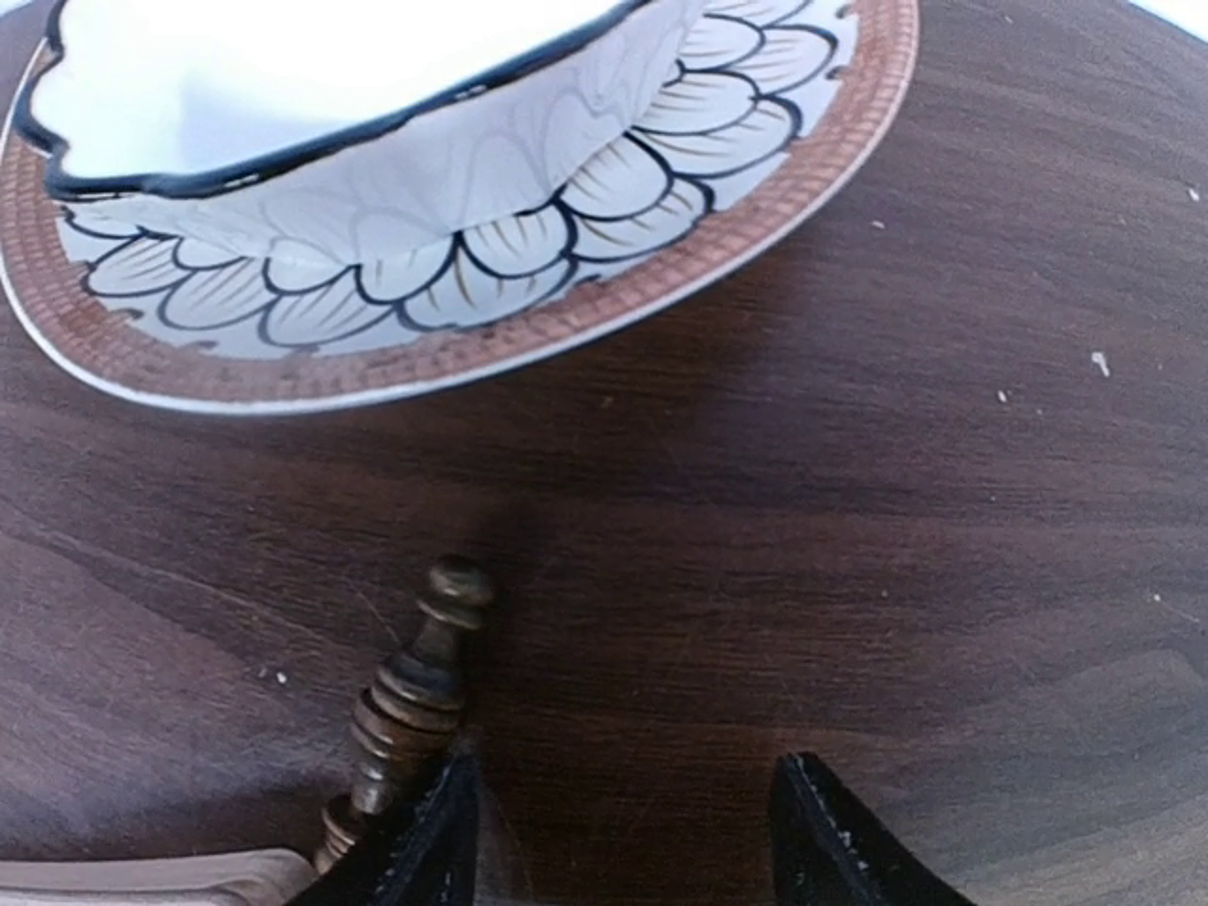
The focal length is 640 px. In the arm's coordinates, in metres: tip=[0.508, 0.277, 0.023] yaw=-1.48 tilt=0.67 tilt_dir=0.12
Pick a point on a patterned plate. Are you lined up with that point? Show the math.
Patterned plate: pixel (782, 93)
Where the gripper would land if lowered vertically: (624, 779)
Gap right in the image: about 0.032 m
Gap up in the image: about 0.118 m
Image right, in the arm's axes = (cos(yaw), sin(yaw)) = (cos(-1.48), sin(-1.48)) = (0.091, -0.996)
Image up, in the arm's axes = (-sin(yaw), cos(yaw)) = (0.996, 0.091)
Move = gap right * image right + gap up * image up = 0.032 * (0.091, -0.996) + 0.118 * (0.996, 0.091) = (0.120, -0.021) m
Target = tip + move = (0.508, 0.277) + (0.120, -0.021) = (0.628, 0.256) m
Distance to move = sqrt(0.120^2 + (-0.021)^2) = 0.122 m
Lined up (within 0.02 m)? 0.122 >= 0.02, so no
